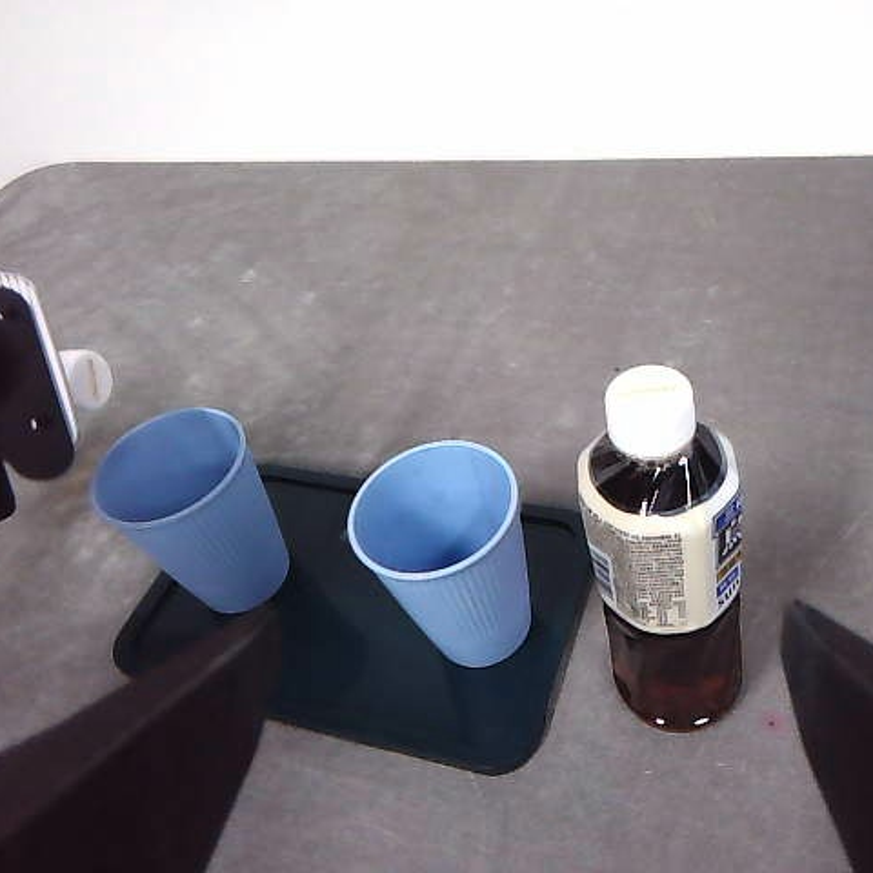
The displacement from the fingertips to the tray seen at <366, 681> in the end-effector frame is 8.9cm left, 21.7cm down and 26.6cm forward.
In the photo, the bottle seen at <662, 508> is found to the right of the gripper.
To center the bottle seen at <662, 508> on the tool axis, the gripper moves 4.7cm right and 5.7cm down.
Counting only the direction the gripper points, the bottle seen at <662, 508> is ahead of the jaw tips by 15.6cm.
